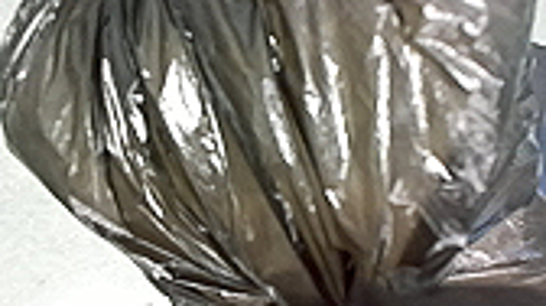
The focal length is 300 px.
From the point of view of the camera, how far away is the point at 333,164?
0.399ft

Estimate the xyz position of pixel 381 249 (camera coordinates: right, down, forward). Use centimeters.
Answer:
(4.6, 4.0, 12.4)

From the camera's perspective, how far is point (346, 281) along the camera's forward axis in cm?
13.2

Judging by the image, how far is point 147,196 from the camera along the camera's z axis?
5.61 inches

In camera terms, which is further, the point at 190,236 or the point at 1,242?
the point at 1,242

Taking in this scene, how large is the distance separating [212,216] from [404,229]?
0.08 m

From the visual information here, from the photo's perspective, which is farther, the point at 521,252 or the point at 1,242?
the point at 1,242

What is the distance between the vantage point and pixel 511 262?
0.433 feet

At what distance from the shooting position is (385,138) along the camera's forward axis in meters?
0.12

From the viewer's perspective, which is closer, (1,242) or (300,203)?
(300,203)

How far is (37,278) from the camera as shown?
2.105 ft

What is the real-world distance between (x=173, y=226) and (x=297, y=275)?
0.06 meters

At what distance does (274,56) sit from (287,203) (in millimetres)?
62

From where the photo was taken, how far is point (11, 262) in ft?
2.01

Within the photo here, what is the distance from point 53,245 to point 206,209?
0.68 m

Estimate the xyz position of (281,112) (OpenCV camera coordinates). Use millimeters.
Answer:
(3, -17, 123)

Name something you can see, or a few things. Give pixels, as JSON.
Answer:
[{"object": "trash bag", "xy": [245, 148]}]

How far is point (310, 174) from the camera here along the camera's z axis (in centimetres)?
12.4
